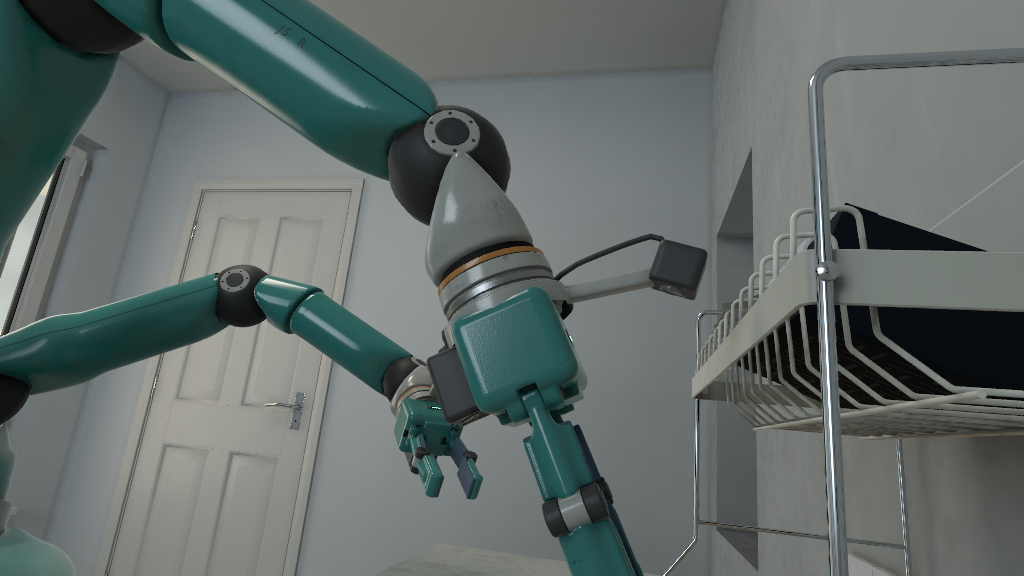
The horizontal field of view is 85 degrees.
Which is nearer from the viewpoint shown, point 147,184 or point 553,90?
point 553,90

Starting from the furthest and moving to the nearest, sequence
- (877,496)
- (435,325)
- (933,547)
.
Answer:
(435,325), (877,496), (933,547)

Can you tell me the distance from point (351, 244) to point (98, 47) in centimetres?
213.7

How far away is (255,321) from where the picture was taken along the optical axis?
83.2 centimetres

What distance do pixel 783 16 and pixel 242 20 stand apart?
1.147m

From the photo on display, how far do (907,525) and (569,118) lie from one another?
7.043ft

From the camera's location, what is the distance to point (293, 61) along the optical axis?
1.031ft

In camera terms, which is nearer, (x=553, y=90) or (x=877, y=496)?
(x=877, y=496)

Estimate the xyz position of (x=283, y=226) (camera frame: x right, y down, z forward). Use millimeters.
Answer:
(-1055, -284, 2604)

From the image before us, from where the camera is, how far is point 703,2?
2023mm

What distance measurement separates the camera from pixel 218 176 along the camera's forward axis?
274.5cm

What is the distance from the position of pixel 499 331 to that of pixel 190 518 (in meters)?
2.600

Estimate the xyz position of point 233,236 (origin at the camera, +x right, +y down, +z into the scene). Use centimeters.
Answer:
(-130.3, -24.1, 263.9)

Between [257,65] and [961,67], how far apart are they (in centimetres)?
55.8

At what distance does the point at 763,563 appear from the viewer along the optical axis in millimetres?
1134

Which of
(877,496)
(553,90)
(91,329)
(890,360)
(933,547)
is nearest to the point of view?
(890,360)

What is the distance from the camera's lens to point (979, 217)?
449 mm

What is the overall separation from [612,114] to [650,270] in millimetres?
2265

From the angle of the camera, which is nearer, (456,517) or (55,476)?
(456,517)

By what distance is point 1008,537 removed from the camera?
0.401m

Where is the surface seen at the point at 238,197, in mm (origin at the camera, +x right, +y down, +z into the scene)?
(-1304, -432, 2689)

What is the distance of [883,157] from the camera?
0.635 m

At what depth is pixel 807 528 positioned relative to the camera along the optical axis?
859mm
